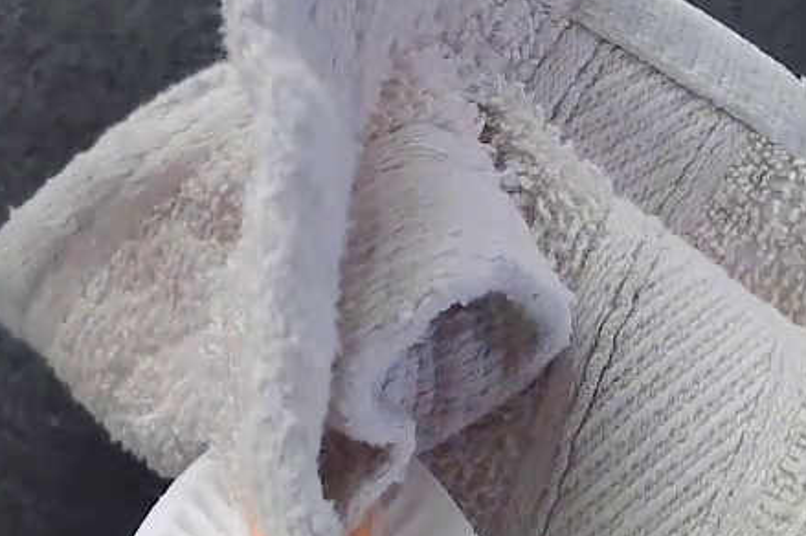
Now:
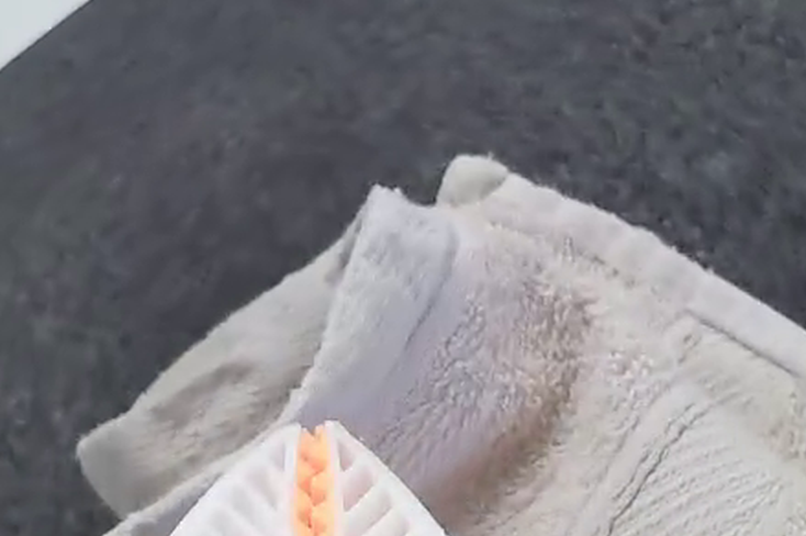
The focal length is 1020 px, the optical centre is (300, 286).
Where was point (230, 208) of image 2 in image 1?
[58, 2]
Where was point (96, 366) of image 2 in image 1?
out of view
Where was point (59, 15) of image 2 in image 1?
out of view
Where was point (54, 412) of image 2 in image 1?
out of view
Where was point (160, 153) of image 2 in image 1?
out of view
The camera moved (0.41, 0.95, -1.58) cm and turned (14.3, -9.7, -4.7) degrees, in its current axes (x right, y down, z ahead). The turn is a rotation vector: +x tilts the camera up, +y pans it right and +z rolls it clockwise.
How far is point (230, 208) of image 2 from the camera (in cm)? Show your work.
Match in image 1: (58, 2)
Lens distortion: too large to triangulate
Estimated depth ≈ 28.7 cm
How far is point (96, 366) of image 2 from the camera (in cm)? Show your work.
Match in image 1: out of view, so can't triangulate
Estimated depth ≈ 27.1 cm
